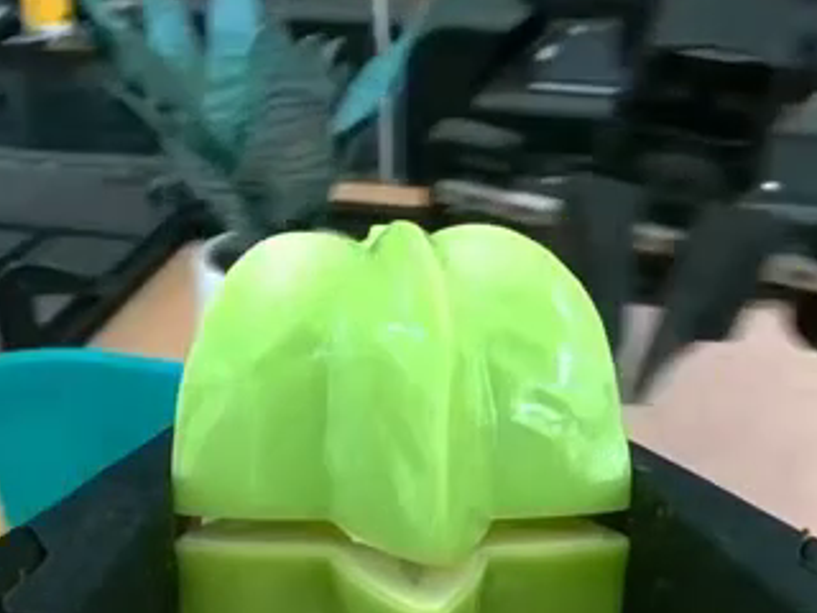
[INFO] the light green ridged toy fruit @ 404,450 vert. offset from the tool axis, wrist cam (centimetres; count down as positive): -1.6
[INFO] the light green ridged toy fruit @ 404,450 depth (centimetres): 8.1
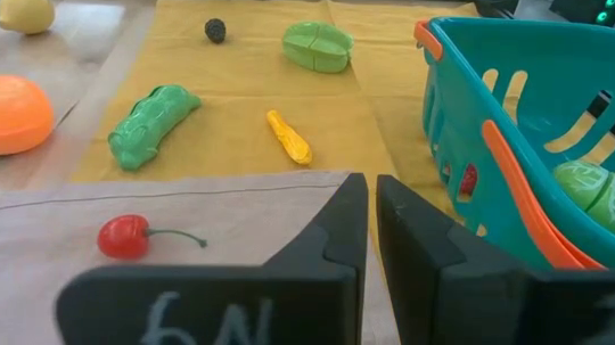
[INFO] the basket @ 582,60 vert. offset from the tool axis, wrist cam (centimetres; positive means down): -1.0
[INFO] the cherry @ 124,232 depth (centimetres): 20.0
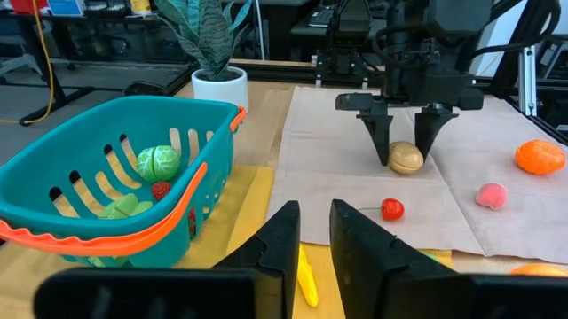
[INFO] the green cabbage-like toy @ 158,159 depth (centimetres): 35.0
